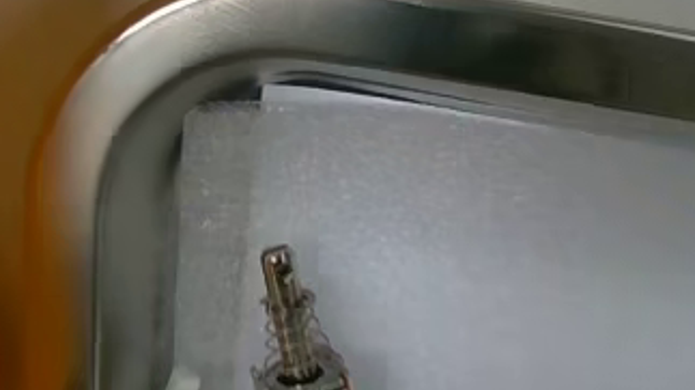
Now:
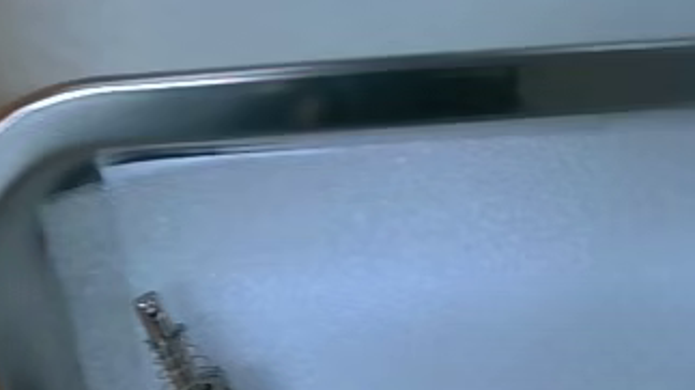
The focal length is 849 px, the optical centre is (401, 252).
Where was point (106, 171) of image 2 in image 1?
[269, 89]
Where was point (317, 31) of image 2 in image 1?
out of view
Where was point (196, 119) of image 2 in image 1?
[423, 49]
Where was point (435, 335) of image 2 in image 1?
[585, 369]
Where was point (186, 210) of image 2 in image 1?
[344, 158]
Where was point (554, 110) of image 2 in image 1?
out of view
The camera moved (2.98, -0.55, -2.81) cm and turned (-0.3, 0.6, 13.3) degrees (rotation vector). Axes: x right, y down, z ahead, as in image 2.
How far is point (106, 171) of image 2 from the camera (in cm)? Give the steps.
Match in image 1: (269, 89)
Lens distortion: small
Without the rotation = (269, 89) rotated by (0.3, -0.6, -13.3) degrees = (225, 120)
Shift in x = 225 − 106 = 119 px
Pixels from centre = 225 − 401 = -176 px
Depth = (focal length × move right − pixels from centre × move ahead) / shift = (849 × 2.98 − (-176) × (-2.81)) / 119 = (2530.02 − 494.56) / 119 = 2035.46 / 119 = 17.1 cm
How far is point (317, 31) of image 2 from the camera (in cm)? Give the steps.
Match in image 1: out of view, so can't triangulate
Estimated depth ≈ 16.8 cm
